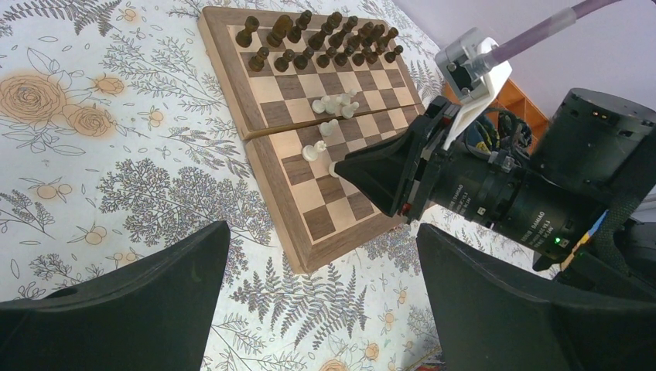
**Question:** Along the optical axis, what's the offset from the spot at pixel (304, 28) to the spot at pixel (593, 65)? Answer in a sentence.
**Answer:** The spot at pixel (593, 65) is 209 millimetres farther back.

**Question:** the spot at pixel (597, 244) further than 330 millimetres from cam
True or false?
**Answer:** false

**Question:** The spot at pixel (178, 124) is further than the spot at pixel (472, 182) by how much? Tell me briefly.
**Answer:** About 60 millimetres further away.

